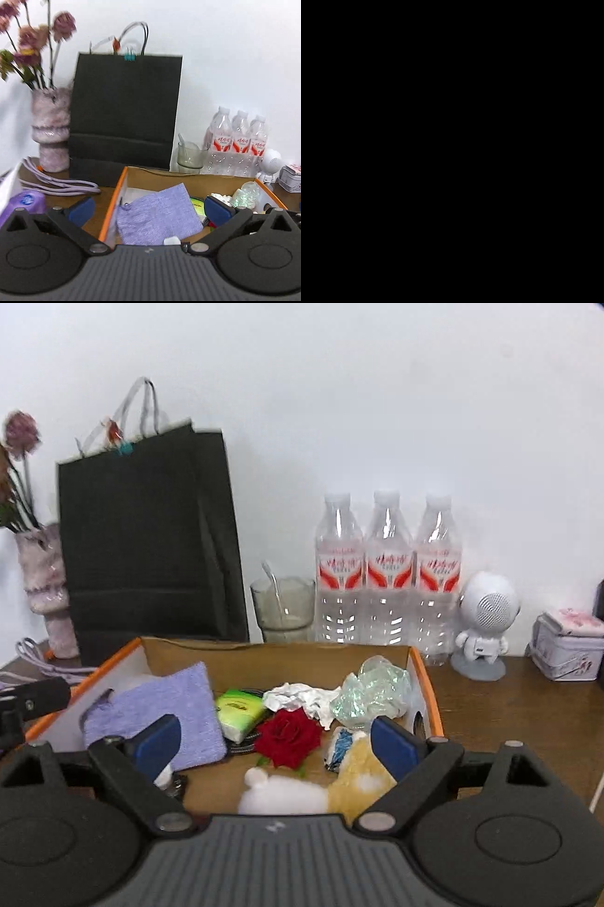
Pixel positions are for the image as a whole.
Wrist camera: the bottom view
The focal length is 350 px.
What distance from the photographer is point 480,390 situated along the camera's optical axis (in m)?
0.352

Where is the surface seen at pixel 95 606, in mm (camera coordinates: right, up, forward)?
(-294, 4, 435)

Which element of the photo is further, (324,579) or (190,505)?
(324,579)

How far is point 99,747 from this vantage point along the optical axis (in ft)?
0.251

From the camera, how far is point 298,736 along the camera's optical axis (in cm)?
28.9

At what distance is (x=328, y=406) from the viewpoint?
1.325ft

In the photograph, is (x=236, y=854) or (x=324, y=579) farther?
(x=324, y=579)

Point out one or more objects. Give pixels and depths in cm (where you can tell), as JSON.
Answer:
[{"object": "orange-rimmed cardboard box", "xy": [422, 676], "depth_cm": 29.5}, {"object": "glass", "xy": [284, 605]}, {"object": "green tissue packet", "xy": [238, 712], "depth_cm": 31.4}, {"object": "white-and-tan plush toy", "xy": [319, 791], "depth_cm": 20.6}, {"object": "tin", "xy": [569, 647], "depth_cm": 36.4}, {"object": "purple cloth", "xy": [177, 712]}]

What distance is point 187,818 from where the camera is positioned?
52mm

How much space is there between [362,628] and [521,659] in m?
0.260

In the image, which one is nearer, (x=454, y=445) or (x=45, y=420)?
(x=454, y=445)

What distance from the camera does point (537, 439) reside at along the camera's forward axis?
355 millimetres

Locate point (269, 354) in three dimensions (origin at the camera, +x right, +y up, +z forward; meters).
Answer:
(-0.036, 0.351, 0.388)

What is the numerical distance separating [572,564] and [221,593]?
507 millimetres

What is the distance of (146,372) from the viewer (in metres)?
0.419

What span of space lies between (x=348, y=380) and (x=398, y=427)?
3.57 inches

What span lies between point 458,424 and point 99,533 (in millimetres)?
494

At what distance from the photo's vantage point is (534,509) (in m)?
0.390
